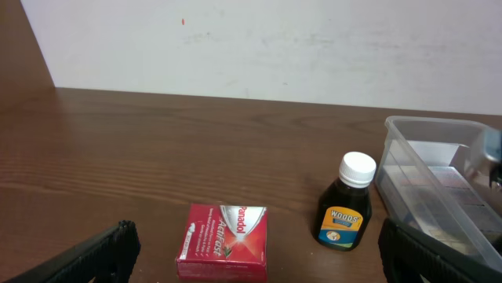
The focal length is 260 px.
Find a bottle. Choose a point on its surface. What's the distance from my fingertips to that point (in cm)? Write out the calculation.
Where the fingertips would meet: at (250, 232), depth ≈ 9.5 cm
Bottle: at (343, 211), depth ≈ 24.8 cm
Ahead = object depth - fingertip depth = 24.8 - 9.5 = 15.3 cm
Right of the fingertips ≈ 9.0 cm
Down from the fingertips ≈ 3.3 cm
Straight-line distance = √(ahead² + right² + down²) = √(15.3² + 9.0² + 3.3²) = 18.1 cm
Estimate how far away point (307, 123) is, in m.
0.532
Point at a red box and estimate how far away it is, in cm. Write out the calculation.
Pixel: (222, 255)
Opposite edges: (183, 241), (265, 244)
Size in the image = √((265 - 183)² + (244 - 241)²) = 82 px
Actual size ≈ 8.0 cm
Distance = focal length · actual size / size in the image = 260 · 8.0 / 82 = 25.4 cm
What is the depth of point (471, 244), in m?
0.205
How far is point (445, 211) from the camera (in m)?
0.241
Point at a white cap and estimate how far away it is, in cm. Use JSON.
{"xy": [358, 166], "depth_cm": 22.9}
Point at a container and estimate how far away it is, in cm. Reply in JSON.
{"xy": [434, 199], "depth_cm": 25.3}
